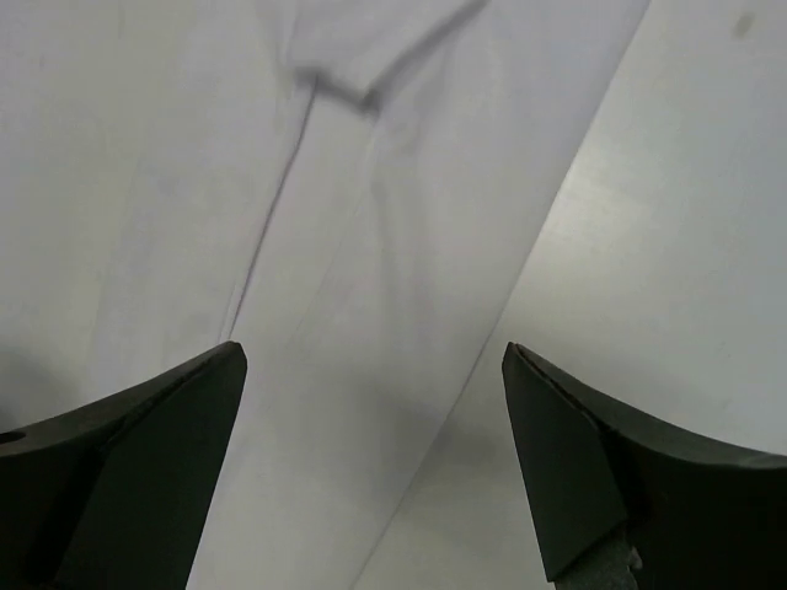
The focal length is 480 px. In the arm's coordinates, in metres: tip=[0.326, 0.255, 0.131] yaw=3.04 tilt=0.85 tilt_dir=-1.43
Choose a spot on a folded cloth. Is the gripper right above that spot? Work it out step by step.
Folded cloth: at (355, 221)
Where the gripper would land: (438, 319)
Error right in the picture ≈ -0.047 m
Error up in the picture ≈ 0.054 m
Picture right, in the arm's axes = (cos(yaw), sin(yaw)) = (cos(3.04), sin(3.04)) = (-0.995, 0.101)
Picture up, in the arm's axes = (-sin(yaw), cos(yaw)) = (-0.101, -0.995)
Move = error right × picture right + error up × picture up = -0.047 × (-0.995, 0.101) + 0.054 × (-0.101, -0.995) = (0.041, -0.058) m
New position = tip + move = (0.326, 0.255) + (0.041, -0.058) = (0.367, 0.197) m
Distance to move = √(0.041² + (-0.058)²) = 0.071 m
Lined up (within 0.02 m)? 0.071 ≥ 0.02, so no
